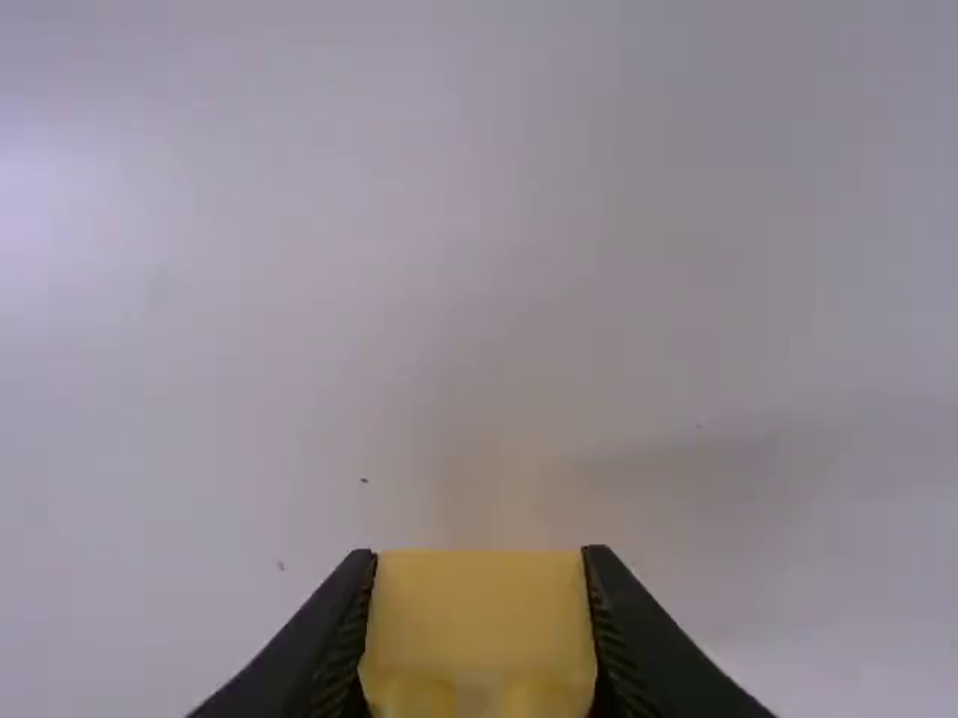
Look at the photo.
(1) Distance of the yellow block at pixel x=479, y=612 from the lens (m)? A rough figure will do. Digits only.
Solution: 0.08
